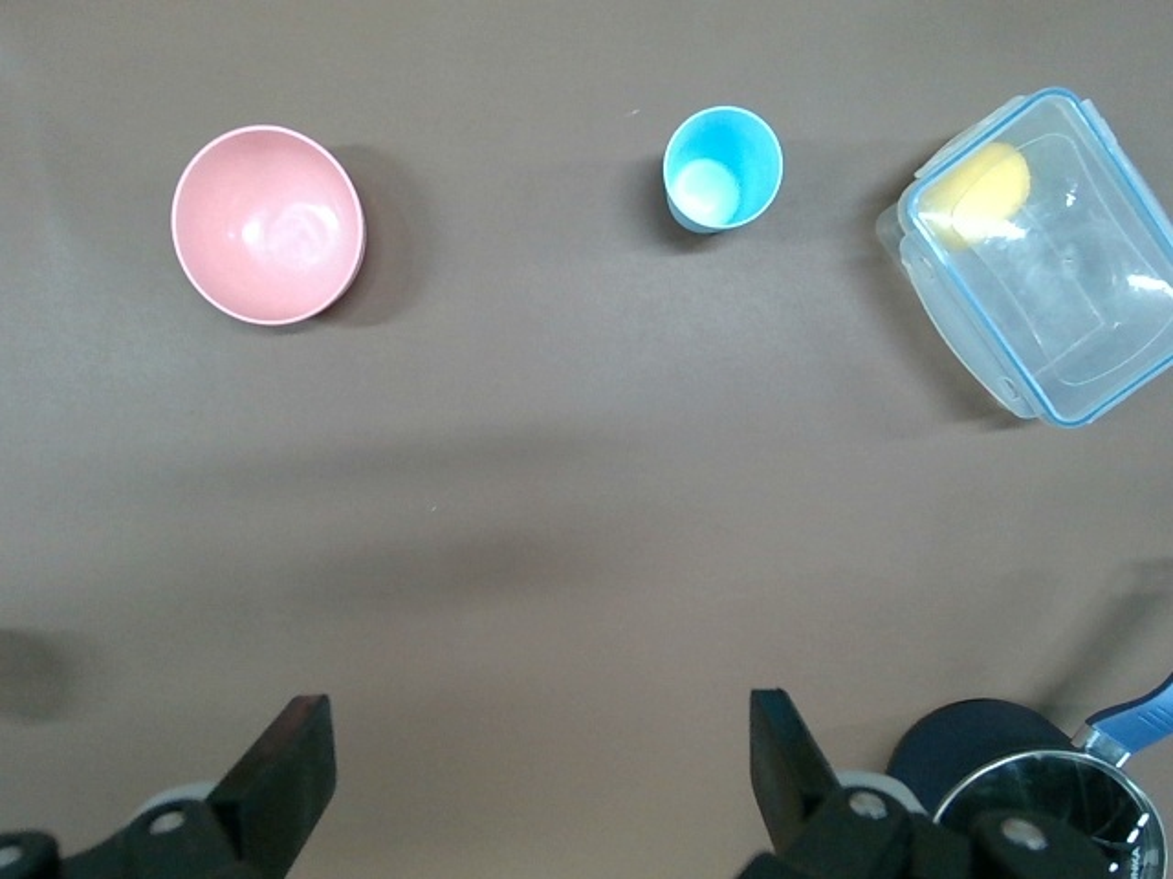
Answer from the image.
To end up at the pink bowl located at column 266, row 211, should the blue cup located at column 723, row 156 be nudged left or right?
left
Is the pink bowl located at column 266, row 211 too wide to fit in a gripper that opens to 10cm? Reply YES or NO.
YES
